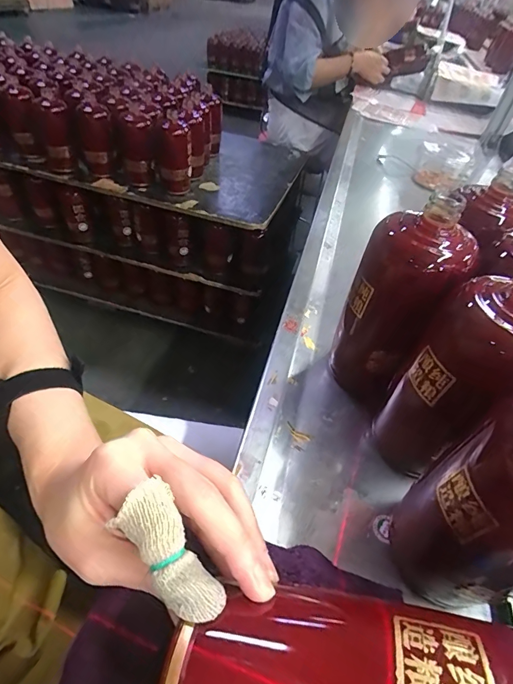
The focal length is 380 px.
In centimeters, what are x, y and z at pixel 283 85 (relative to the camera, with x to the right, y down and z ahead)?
(9.5, -88.8, 133.0)

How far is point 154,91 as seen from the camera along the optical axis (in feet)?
3.71

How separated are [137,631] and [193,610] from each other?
7.0 cm

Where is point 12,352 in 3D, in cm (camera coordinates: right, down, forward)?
(-19.3, 0.8, 30.4)

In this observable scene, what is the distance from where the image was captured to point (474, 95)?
1292 millimetres

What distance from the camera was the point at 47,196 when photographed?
110.5 centimetres

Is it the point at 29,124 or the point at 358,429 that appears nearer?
the point at 358,429

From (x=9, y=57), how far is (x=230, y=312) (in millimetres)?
1064

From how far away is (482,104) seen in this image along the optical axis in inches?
50.87

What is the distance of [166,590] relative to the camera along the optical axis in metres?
0.17

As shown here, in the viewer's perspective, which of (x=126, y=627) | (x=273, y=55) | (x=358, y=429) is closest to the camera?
(x=126, y=627)

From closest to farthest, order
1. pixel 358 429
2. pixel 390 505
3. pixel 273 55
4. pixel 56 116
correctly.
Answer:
1. pixel 390 505
2. pixel 358 429
3. pixel 56 116
4. pixel 273 55

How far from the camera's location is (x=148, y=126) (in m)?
0.93

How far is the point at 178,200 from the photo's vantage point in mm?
999

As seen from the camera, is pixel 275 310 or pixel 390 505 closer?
pixel 390 505

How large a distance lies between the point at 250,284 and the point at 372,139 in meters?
0.48

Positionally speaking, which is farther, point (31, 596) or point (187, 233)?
point (187, 233)

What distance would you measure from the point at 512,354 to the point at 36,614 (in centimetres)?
40.3

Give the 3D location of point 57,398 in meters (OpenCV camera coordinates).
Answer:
(-0.149, 0.042, 0.288)

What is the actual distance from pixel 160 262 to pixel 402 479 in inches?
38.64

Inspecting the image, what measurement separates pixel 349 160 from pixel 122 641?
89.3 centimetres

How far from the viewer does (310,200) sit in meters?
2.02

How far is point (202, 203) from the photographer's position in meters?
1.01
